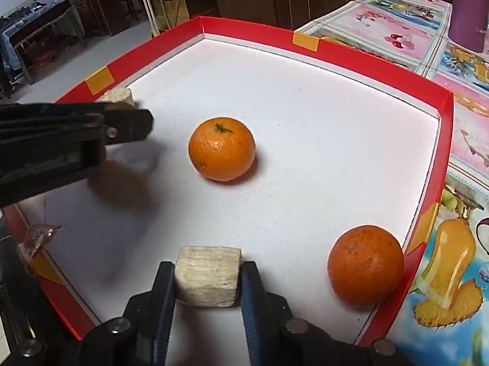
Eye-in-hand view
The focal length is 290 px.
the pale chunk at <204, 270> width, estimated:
1.0 inches
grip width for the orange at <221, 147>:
1.3 inches
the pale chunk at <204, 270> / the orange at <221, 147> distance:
2.4 inches
